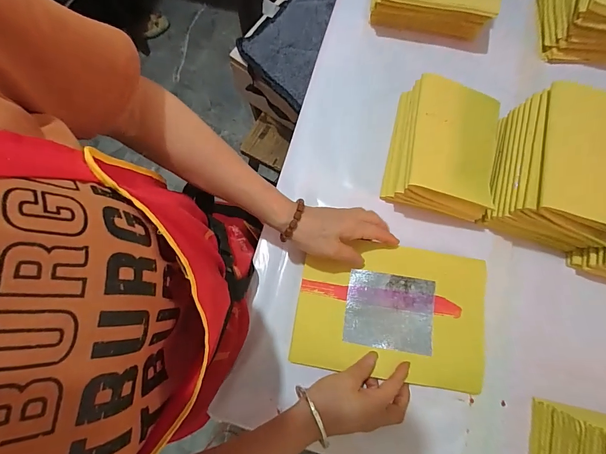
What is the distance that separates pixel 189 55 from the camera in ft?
5.315

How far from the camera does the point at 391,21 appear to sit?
1.657 ft

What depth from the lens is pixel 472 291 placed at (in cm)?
41.8

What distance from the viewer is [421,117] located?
40.7 cm

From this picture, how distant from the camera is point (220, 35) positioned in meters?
1.622

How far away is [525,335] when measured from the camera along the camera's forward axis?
0.431m

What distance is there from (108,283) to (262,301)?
0.927 feet

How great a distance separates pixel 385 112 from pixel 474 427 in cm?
43.5

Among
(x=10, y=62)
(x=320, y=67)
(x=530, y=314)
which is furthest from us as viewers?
(x=320, y=67)

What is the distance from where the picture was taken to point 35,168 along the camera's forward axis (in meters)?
0.154

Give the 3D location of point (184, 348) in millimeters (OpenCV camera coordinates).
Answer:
(-86, 88, 242)

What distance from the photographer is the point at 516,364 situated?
418 millimetres

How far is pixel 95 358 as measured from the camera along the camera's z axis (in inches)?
6.00

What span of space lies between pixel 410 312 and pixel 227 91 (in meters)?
1.521

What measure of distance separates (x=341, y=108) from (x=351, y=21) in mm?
149

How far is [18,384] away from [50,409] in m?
0.017

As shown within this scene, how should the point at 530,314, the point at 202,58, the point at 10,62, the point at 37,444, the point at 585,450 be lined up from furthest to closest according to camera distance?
the point at 202,58, the point at 530,314, the point at 585,450, the point at 10,62, the point at 37,444

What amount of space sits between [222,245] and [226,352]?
0.117 m

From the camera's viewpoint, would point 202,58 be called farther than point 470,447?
Yes

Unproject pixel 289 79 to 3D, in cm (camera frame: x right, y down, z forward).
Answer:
(-2.9, -31.4, 71.1)

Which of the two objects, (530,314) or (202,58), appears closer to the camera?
(530,314)

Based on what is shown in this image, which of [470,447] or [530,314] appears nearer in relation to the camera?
[470,447]

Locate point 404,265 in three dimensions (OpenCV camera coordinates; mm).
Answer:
(128, 49, 419)
